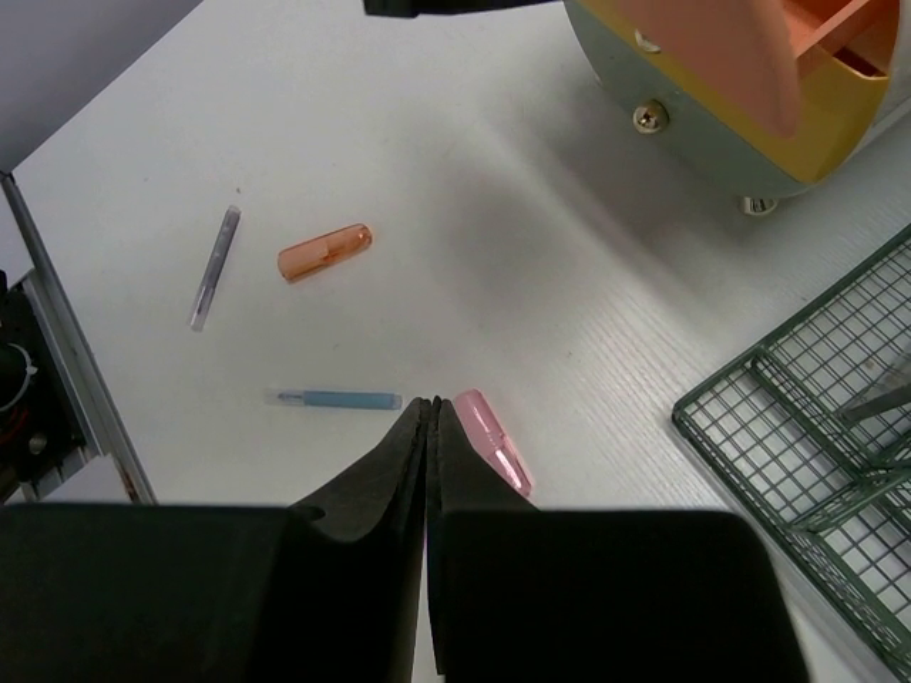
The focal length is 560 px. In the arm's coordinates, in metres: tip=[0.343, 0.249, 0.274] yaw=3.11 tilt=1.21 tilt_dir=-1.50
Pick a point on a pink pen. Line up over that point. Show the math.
Pink pen: pixel (494, 447)
Going straight down, the gripper lands at: (546, 484)
Error right in the image ~ -0.034 m
Error up in the image ~ 0.025 m
Image right, in the arm's axes = (cos(yaw), sin(yaw)) = (cos(3.11), sin(3.11)) = (-1.000, 0.032)
Image up, in the arm's axes = (-sin(yaw), cos(yaw)) = (-0.032, -1.000)
Move = error right * image right + error up * image up = -0.034 * (-1.000, 0.032) + 0.025 * (-0.032, -1.000) = (0.033, -0.026) m
New position = tip + move = (0.343, 0.249) + (0.033, -0.026) = (0.376, 0.223) m
Length of the move = sqrt(0.033**2 + (-0.026)**2) = 0.042 m
Lined up before the move (within 0.02 m)? 0.042 >= 0.02, so no
